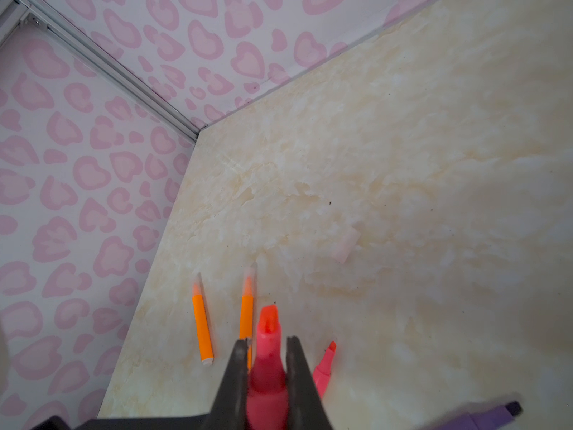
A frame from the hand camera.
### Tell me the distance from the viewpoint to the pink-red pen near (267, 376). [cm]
Relative to the camera, the pink-red pen near (267, 376) sits at a depth of 7.2 cm.

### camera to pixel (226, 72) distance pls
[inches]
Looking through the camera, pixel (226, 72) is about 20.2 in away.

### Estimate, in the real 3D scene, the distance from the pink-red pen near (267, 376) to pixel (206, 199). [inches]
The segment joining the pink-red pen near (267, 376) and pixel (206, 199) has a length of 17.4 in.

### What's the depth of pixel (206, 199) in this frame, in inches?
In this image, the depth of pixel (206, 199) is roughly 18.8 in.

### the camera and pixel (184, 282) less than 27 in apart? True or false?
True.

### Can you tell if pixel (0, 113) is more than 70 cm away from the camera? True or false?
False.

